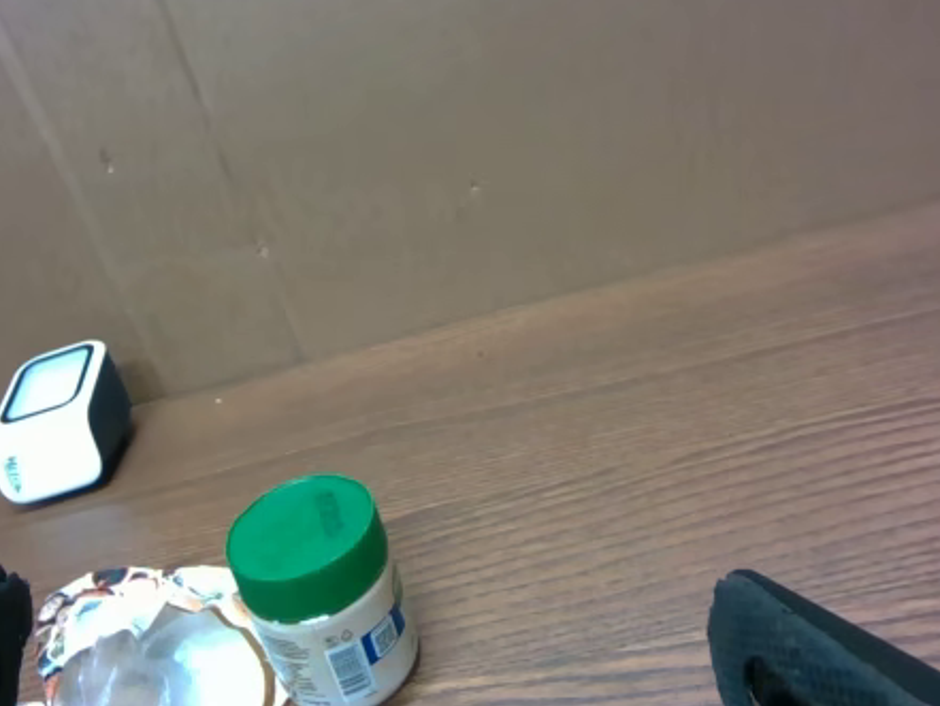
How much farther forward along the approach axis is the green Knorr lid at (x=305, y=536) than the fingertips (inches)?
The green Knorr lid at (x=305, y=536) is 6.1 in ahead.

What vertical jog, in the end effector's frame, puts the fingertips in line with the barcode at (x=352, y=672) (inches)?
In the gripper frame, the vertical correction needed to align with the barcode at (x=352, y=672) is 6.6 in down.

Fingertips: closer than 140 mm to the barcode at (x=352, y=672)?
no

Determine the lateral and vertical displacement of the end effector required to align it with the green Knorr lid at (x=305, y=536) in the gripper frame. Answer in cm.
The in-plane displacement from the gripper axis to the green Knorr lid at (x=305, y=536) amounts to 3.2 cm to the left and 11.7 cm down.

